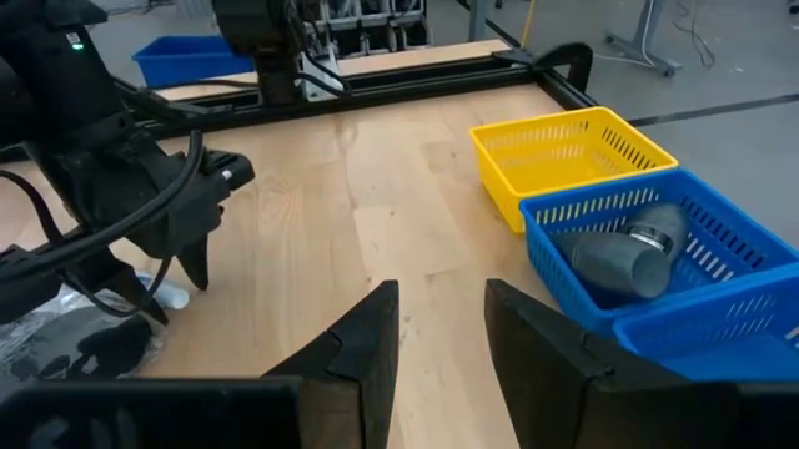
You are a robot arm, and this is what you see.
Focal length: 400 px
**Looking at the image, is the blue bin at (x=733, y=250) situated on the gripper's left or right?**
That's right.

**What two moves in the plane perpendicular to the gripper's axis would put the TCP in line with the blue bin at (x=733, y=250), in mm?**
Shift 236mm right and 65mm down.

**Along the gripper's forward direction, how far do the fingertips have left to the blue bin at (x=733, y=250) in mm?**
Approx. 176mm.

